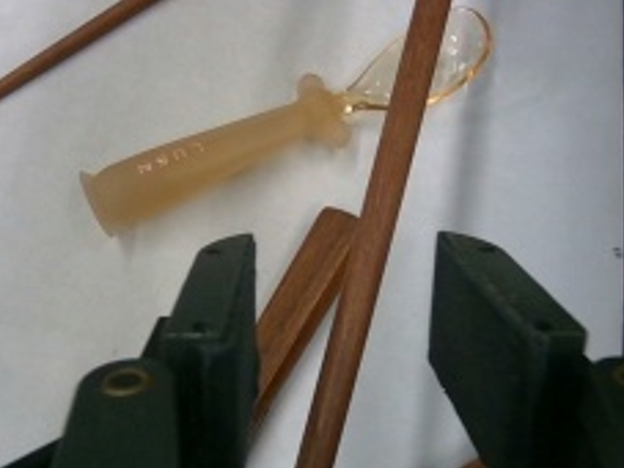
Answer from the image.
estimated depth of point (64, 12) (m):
0.203
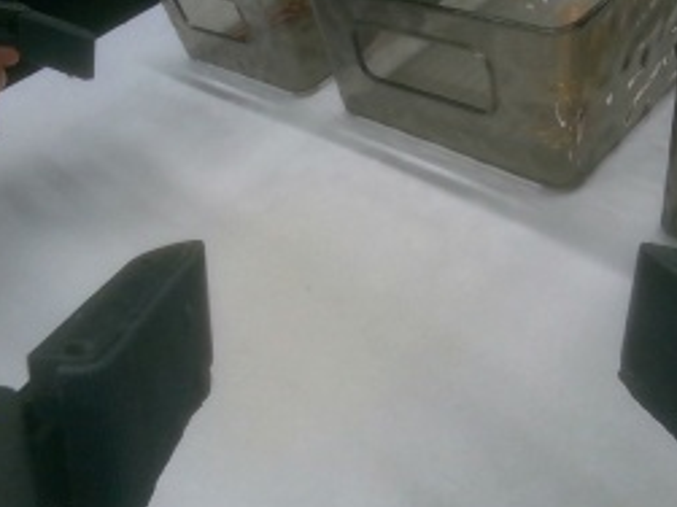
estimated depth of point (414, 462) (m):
0.186
